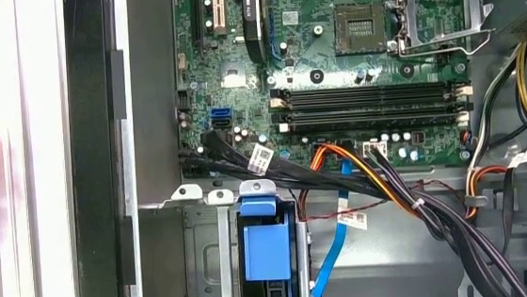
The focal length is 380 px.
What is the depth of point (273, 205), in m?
0.175
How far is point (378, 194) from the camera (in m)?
0.266
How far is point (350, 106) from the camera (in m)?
0.307
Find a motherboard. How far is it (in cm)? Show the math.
Position in the image: (292, 62)
Endpoints: (178, 67), (469, 67)
Span in the image = 469 - 178 = 291 px
Actual span ≈ 24.4 cm
Depth = focal length * actual span / span in the image = 380 * 24.4 / 291 = 31.9 cm
